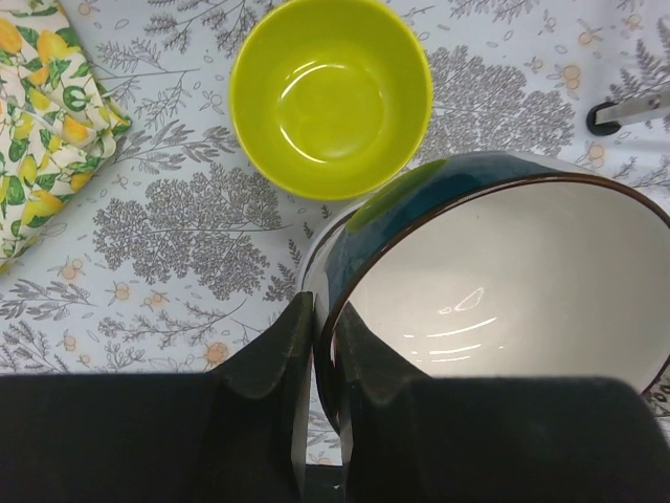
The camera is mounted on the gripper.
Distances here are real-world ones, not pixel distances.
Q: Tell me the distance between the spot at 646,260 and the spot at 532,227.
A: Just about 38 mm.
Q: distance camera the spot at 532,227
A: 158 mm or so.
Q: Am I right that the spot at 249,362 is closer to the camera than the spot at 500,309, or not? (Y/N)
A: Y
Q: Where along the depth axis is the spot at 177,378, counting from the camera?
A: It's about 34 mm away.
